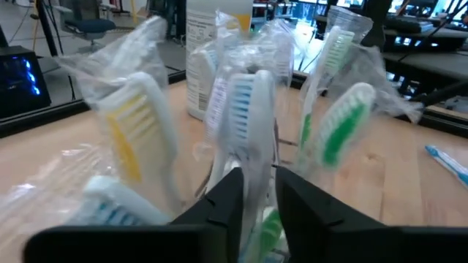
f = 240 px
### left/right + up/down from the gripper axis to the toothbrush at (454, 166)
The gripper should go 34.0 centimetres right and 12.3 centimetres down.

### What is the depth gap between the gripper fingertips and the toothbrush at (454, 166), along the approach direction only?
24.1 centimetres or so.

